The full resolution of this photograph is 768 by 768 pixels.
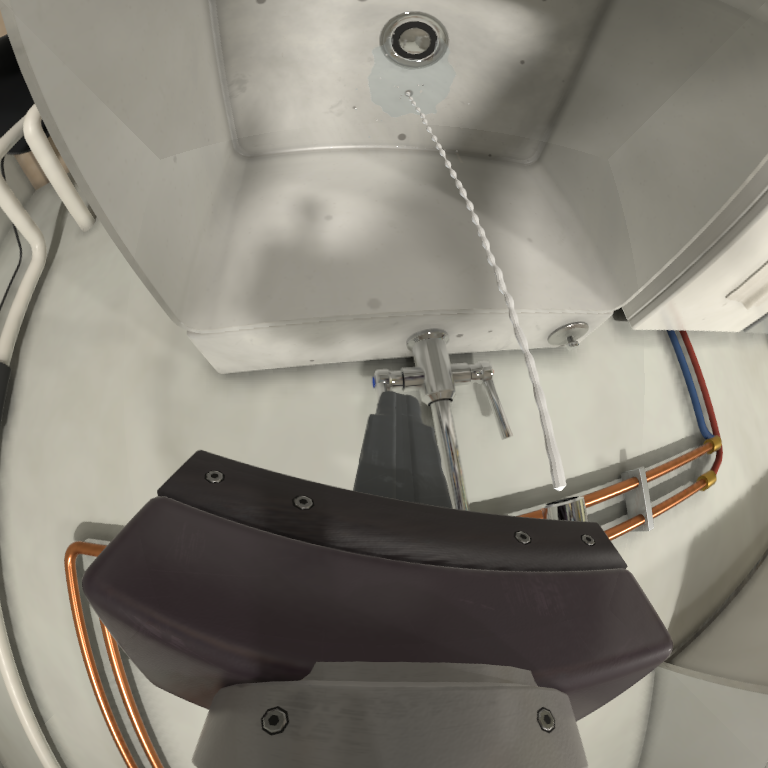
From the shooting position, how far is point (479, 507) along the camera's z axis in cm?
38.9

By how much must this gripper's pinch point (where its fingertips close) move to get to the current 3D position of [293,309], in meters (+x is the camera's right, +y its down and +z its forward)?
(-0.100, -0.093, 0.143)

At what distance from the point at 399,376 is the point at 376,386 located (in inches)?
1.14

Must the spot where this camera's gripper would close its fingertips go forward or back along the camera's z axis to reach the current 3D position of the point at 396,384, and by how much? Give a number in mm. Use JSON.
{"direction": "forward", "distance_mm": 187}

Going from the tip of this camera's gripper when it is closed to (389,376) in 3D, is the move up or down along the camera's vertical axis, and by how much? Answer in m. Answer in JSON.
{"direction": "up", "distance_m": 0.024}

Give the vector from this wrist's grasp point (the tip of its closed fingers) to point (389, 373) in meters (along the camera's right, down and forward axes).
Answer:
(0.000, -0.028, 0.186)

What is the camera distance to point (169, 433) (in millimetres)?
379

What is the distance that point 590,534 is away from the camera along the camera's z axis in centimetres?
7.0

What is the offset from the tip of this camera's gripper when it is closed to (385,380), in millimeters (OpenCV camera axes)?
(-5, -20, 181)

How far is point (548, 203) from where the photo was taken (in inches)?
17.22

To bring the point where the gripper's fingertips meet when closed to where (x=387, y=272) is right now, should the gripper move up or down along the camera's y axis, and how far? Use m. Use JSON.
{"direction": "up", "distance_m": 0.140}

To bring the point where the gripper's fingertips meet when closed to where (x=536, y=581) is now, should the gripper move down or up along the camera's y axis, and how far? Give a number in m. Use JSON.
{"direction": "down", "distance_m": 0.023}

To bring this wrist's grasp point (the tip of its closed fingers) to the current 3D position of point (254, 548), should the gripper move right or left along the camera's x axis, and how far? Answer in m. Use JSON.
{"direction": "left", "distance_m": 0.029}

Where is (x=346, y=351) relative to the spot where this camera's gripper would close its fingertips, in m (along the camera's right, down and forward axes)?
(-0.053, -0.056, 0.222)

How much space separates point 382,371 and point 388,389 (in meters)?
0.021

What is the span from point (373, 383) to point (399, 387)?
30 mm

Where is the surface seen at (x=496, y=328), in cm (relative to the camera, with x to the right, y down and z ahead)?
(14.2, -7.0, 40.0)

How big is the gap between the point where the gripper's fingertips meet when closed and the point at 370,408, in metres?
0.239

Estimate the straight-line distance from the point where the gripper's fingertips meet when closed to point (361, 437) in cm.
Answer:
23.1

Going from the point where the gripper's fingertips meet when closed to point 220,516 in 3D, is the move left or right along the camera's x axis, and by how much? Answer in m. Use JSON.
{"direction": "left", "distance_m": 0.038}
